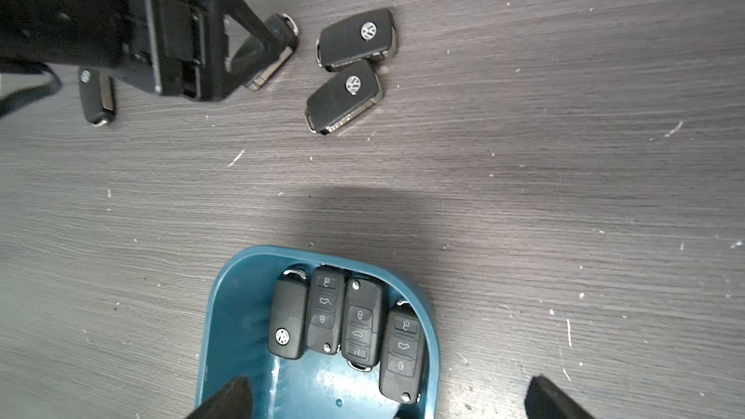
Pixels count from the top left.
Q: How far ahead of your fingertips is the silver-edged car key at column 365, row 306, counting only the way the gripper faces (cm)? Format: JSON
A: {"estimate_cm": 10.3}
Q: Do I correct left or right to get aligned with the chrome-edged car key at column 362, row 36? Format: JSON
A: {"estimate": "left"}
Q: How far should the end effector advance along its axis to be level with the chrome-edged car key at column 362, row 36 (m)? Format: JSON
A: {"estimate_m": 0.201}
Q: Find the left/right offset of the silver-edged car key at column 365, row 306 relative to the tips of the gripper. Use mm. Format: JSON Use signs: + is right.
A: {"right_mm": -26}
